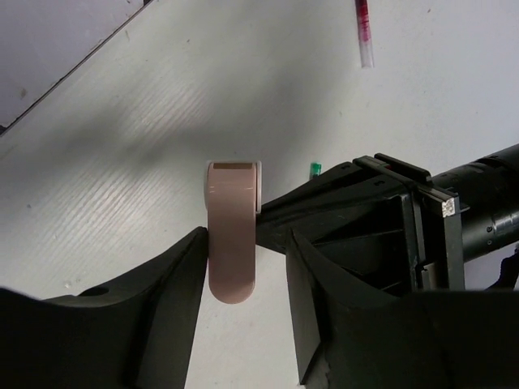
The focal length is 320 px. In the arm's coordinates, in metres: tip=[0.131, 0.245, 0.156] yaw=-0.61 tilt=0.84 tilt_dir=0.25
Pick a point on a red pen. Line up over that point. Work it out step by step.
Red pen: pixel (362, 15)
Where the gripper would land: (246, 234)
Gap right in the picture ≈ 0.242 m
Gap up in the picture ≈ 0.155 m
Picture right, in the arm's axes = (cos(yaw), sin(yaw)) = (cos(-0.61), sin(-0.61)) = (0.820, -0.573)
Picture up, in the arm's axes = (-sin(yaw), cos(yaw)) = (0.573, 0.820)
Move = gap right · picture right + gap up · picture up = 0.242 · (0.820, -0.573) + 0.155 · (0.573, 0.820) = (0.287, -0.012) m
Target = tip + move = (0.131, 0.245) + (0.287, -0.012) = (0.418, 0.233) m
Length of the move = √(0.287² + (-0.012)²) = 0.287 m
Lined up before moving (within 0.02 m)? 0.287 ≥ 0.02, so no
